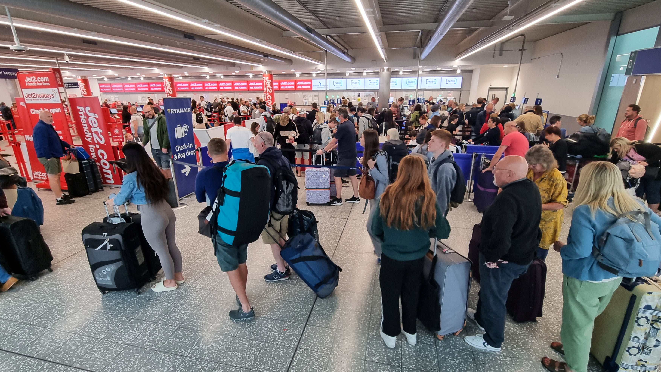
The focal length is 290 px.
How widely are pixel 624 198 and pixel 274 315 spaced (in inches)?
105

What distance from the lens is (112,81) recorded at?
2586cm

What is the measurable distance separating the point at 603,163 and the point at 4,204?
5268 mm

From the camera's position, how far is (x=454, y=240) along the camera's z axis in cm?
410

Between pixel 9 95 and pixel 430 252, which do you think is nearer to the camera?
pixel 430 252

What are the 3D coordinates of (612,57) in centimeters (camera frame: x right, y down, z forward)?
(817, -373, 901)

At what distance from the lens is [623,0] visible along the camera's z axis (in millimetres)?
7522

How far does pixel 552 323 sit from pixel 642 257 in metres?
1.21

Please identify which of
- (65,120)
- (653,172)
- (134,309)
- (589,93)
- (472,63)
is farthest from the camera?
(472,63)

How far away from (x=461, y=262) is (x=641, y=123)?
596 cm

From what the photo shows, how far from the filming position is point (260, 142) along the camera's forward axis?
281 cm

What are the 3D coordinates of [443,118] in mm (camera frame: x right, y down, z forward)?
(3463, -2080, 9287)

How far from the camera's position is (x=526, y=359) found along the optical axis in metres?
2.29

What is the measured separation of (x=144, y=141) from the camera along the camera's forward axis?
18.5 feet

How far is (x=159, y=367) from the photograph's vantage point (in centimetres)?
214

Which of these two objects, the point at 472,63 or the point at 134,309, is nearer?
the point at 134,309

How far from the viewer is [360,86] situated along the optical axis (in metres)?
19.7

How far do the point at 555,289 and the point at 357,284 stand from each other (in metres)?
2.00

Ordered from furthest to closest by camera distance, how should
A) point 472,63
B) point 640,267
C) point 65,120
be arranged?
point 472,63 → point 65,120 → point 640,267

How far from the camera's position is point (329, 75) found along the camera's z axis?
65.0ft

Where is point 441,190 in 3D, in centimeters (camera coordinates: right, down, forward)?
(111, 5, 303)

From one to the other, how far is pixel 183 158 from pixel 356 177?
11.4 feet

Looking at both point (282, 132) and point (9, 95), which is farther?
point (9, 95)
